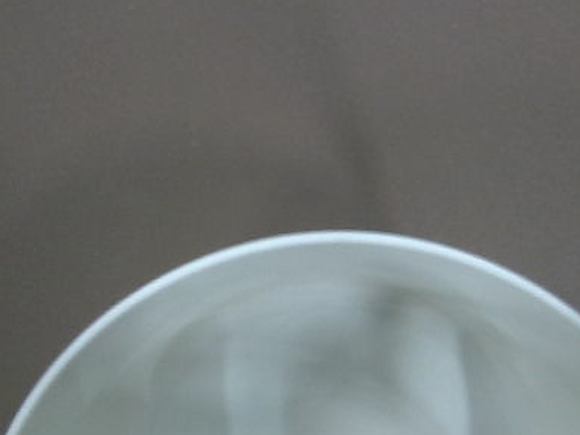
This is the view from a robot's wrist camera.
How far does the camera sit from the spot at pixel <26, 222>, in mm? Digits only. 160
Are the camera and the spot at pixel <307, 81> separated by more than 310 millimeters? nope
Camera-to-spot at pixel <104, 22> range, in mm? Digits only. 160
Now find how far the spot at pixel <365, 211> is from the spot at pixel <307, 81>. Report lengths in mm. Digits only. 32
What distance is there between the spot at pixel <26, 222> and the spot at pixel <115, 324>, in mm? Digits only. 32
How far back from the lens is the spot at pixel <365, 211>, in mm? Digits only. 160
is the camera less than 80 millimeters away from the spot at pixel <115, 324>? nope
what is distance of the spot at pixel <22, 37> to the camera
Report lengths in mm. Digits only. 160
